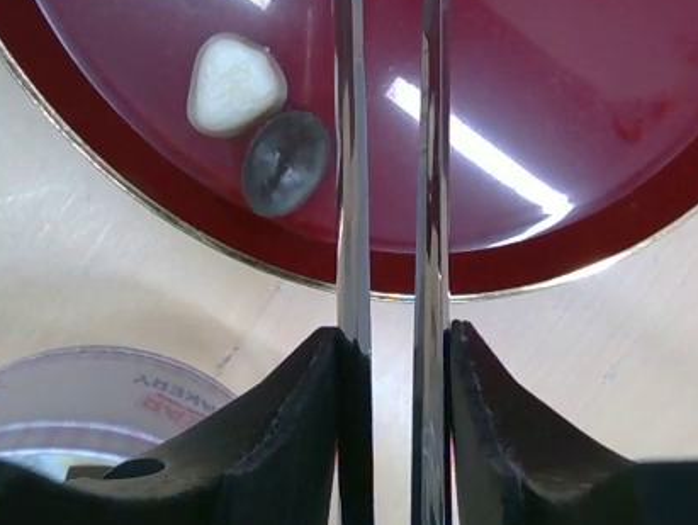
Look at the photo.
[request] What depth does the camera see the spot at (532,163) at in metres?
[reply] 0.243
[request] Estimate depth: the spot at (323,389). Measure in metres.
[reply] 0.114
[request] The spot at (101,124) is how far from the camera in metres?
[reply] 0.212
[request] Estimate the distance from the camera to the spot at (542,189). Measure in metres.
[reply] 0.246
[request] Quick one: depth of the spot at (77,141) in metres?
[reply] 0.202
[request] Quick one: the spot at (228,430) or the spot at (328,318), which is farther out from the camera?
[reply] spot at (328,318)
